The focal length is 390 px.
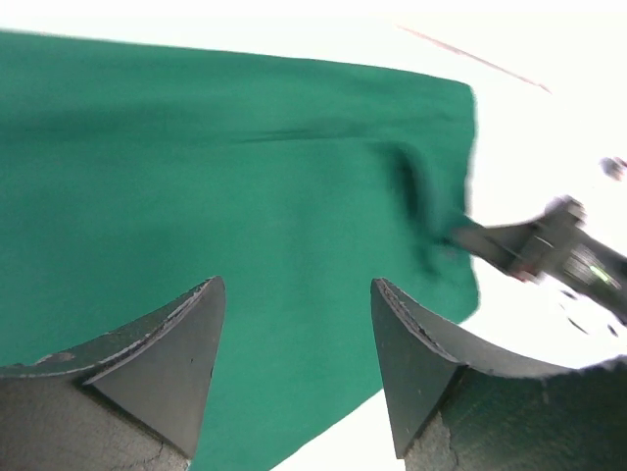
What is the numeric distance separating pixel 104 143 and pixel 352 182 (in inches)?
7.67

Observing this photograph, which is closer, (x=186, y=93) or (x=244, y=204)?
(x=186, y=93)

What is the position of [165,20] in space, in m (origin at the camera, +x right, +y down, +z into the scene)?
(-0.088, -0.132, 0.230)

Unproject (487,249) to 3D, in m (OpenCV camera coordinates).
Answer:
(0.195, 0.011, 0.426)

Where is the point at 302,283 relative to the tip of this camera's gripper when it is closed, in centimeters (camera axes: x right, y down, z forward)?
(-0.3, 2.0, 18.1)

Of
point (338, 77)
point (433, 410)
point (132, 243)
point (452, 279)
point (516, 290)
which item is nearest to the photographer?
point (433, 410)

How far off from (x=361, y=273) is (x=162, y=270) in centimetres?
20.1

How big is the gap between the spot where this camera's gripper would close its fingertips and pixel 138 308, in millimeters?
136

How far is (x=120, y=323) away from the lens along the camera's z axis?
230mm

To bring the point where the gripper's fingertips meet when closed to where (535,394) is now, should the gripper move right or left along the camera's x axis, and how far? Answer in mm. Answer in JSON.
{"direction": "right", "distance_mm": 31}

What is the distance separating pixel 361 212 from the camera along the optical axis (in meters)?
0.356

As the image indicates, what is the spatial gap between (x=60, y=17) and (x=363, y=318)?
0.334 meters

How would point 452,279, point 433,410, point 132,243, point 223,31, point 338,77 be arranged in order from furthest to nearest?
point 452,279, point 338,77, point 223,31, point 132,243, point 433,410

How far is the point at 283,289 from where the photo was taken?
316mm

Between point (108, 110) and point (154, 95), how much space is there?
28mm

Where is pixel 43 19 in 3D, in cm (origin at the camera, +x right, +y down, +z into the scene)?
(-13.3, -10.9, 18.9)

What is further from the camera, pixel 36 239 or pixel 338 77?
pixel 338 77

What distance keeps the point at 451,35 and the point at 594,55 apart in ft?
1.103

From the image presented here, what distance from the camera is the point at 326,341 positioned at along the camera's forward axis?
36.3 centimetres

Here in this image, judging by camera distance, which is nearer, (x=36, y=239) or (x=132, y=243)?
(x=36, y=239)

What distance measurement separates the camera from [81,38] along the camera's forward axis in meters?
0.198

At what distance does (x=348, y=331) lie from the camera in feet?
1.253

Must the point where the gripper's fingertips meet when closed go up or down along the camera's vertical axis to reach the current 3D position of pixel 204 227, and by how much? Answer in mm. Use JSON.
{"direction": "up", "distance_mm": 26}

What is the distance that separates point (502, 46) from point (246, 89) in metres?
0.428

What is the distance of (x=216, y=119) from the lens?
0.833 ft

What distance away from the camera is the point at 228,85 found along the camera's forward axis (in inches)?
10.10

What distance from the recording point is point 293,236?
306 mm
